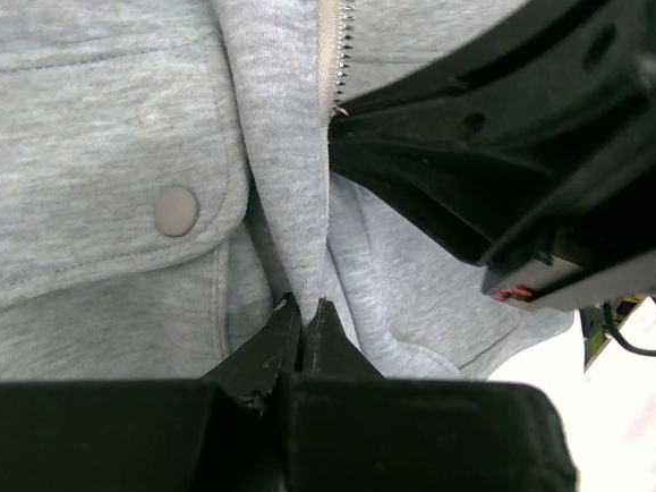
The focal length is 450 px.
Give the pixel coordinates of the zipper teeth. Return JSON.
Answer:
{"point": [341, 36]}
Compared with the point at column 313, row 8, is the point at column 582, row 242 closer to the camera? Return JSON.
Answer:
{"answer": true}
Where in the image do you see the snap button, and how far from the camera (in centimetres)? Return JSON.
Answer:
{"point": [178, 209], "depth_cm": 14}
